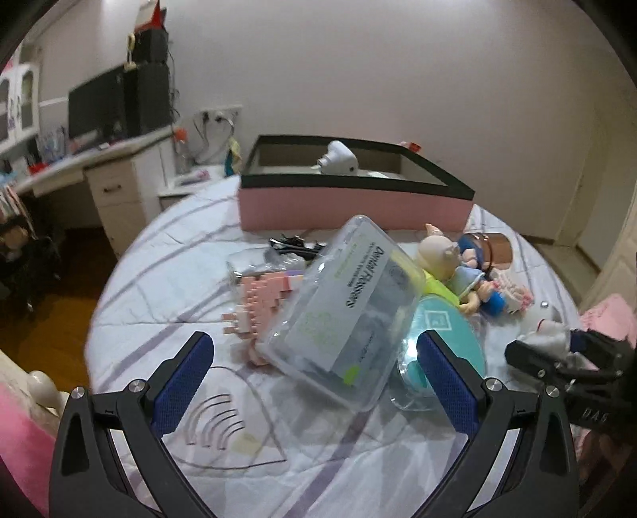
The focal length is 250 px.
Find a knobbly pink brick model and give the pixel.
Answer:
[259, 295]

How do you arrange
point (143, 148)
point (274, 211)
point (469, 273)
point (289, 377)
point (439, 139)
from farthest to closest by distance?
point (439, 139) → point (143, 148) → point (274, 211) → point (469, 273) → point (289, 377)

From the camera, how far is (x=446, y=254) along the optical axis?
17.4 cm

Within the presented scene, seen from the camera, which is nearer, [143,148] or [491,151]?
[143,148]

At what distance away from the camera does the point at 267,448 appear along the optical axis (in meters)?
0.091

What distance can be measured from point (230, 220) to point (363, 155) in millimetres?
298

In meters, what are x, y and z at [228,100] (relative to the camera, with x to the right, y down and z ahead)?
(-0.459, -0.881, 1.068)

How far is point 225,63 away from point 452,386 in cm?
148.8

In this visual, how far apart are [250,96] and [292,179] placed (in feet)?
3.999

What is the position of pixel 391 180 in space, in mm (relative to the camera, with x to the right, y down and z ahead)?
(81, -84, 233)

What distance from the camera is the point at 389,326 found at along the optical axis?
4.50 inches

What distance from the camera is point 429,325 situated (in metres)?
0.128

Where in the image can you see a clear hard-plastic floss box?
(350, 307)

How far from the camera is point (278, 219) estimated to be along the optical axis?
0.244 m

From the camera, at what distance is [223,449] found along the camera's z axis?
8.7cm

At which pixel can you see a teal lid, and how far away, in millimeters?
(460, 337), 119 millimeters

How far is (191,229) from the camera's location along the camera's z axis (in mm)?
236

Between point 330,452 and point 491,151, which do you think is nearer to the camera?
point 330,452

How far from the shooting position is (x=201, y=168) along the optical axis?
1.206 metres

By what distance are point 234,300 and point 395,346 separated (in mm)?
113
